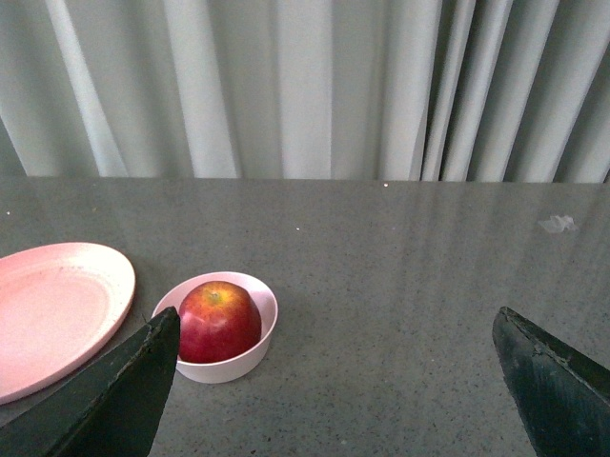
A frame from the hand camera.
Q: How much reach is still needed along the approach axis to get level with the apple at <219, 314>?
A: 171 millimeters
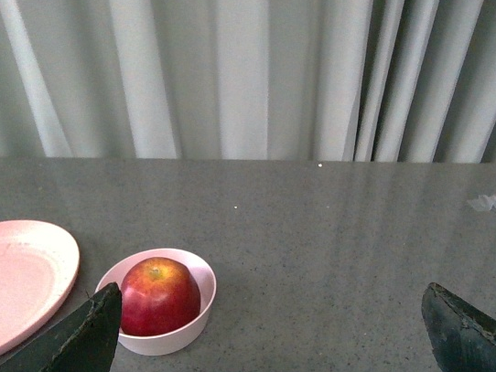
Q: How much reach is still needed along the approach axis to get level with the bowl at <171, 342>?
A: 150 millimeters
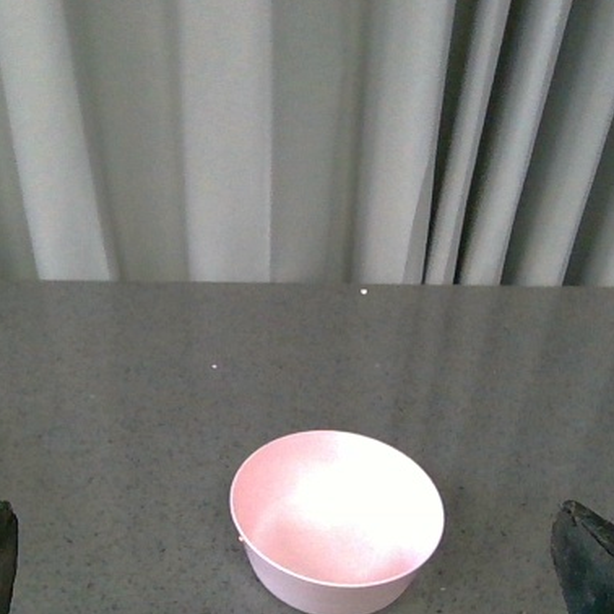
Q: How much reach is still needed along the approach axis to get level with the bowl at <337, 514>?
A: 250 millimeters
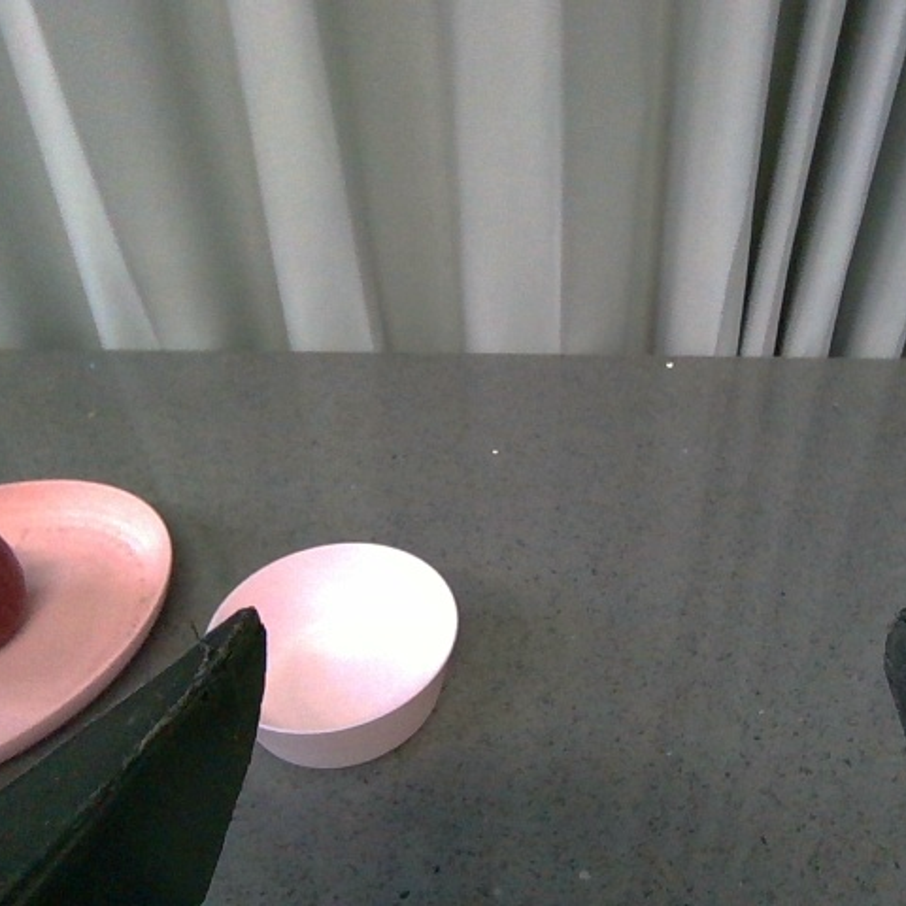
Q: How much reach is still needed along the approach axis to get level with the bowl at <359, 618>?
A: 243 millimeters
